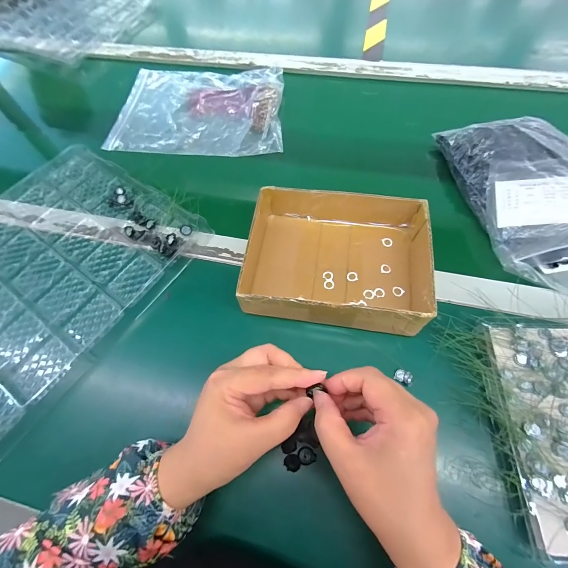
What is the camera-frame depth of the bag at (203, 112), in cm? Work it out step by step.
Opposite edges: (104, 141), (282, 141)
True size across the line of sight ≈ 32.8 cm
Size in pixels = 282 − 104 = 178 px
Focal length ≈ 290 px
Depth = focal length × true size ÷ size in pixels = 290 × 32.8 ÷ 178 = 53.4 cm
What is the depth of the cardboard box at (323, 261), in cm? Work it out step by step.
Opposite edges: (239, 271), (434, 270)
True size across the line of sight ≈ 23.6 cm
Size in pixels = √((434 − 239)² + (271 − 270)²) = 195 px
Depth = focal length × true size ÷ size in pixels = 290 × 23.6 ÷ 195 = 35.1 cm
